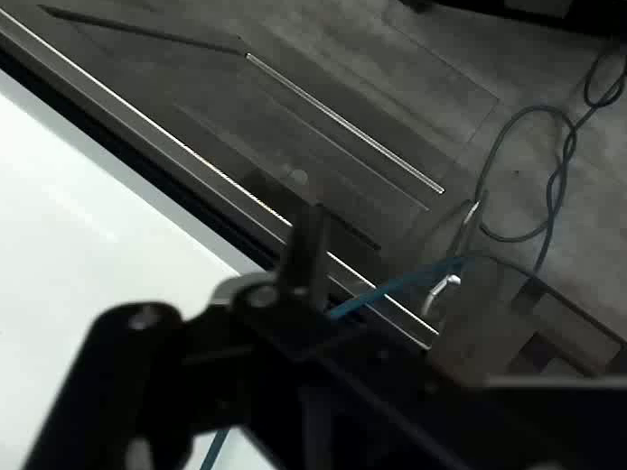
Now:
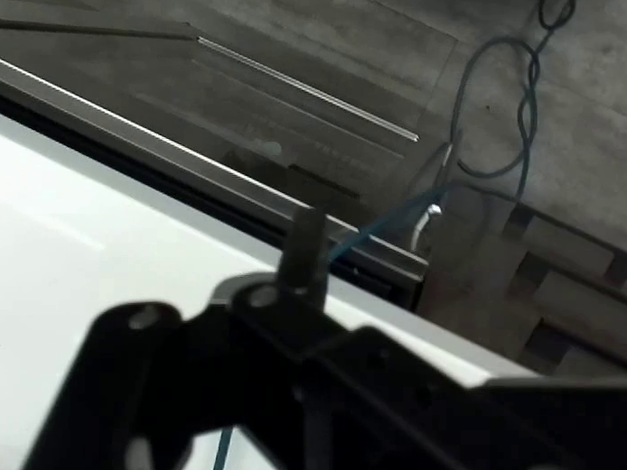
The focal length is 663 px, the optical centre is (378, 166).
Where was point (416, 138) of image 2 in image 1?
[441, 190]
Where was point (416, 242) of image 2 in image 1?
[427, 308]
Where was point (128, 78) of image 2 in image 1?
[174, 87]
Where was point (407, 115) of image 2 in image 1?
[435, 165]
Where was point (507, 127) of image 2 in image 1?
[533, 195]
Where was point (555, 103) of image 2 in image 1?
[585, 180]
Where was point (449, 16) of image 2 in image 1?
[494, 75]
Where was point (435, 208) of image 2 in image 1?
[454, 278]
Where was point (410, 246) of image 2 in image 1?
[422, 312]
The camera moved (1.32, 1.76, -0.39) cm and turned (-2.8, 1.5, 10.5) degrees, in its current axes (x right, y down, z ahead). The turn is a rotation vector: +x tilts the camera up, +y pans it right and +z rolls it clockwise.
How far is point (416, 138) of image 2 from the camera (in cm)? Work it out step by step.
Same point in image 1: (441, 190)
Lens distortion: small
Without the rotation = (441, 190) rotated by (2.8, -1.5, -10.5) degrees = (424, 147)
Shift in y = 147 - 138 = 9 px, too small to triangulate
Estimated depth ≈ 123.7 cm
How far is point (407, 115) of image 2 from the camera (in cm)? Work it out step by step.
Same point in image 1: (435, 165)
Lens distortion: small
Without the rotation = (435, 165) rotated by (2.8, -1.5, -10.5) degrees = (414, 124)
Shift in y = 124 - 115 = 9 px, too small to triangulate
Estimated depth ≈ 140.3 cm
